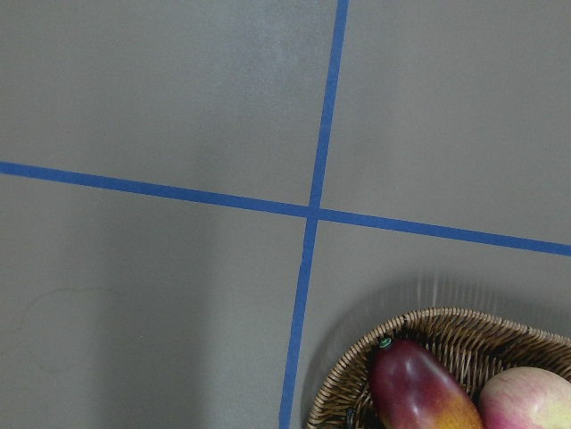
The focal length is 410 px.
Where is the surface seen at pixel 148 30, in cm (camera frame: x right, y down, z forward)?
(-12.1, -16.1, 36.4)

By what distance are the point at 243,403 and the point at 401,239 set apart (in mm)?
201

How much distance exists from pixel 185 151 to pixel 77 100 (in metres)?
0.102

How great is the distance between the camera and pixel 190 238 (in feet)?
1.177

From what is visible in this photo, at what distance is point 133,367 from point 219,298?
0.305 ft

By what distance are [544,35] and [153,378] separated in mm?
479

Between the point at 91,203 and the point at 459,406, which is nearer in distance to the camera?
the point at 459,406

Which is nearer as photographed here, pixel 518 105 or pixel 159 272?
pixel 159 272

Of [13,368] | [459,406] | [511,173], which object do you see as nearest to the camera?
[459,406]

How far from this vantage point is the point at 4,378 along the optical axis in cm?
34.1

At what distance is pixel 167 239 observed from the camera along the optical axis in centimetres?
35.7

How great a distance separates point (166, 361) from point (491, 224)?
316mm

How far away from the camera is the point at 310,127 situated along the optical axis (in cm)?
37.2

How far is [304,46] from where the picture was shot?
1.229 ft

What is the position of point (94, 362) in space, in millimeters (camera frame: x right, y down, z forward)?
(-162, 126, 348)

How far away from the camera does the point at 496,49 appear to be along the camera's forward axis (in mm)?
389

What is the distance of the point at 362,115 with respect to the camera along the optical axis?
1.233 feet

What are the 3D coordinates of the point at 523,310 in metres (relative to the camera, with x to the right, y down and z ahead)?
(0.220, 0.090, 0.380)

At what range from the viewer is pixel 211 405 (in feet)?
1.162

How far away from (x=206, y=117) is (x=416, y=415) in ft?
0.965

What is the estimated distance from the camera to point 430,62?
383 millimetres

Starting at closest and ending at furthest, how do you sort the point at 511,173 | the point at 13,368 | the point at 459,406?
1. the point at 459,406
2. the point at 13,368
3. the point at 511,173

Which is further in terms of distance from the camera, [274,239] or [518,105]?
[518,105]
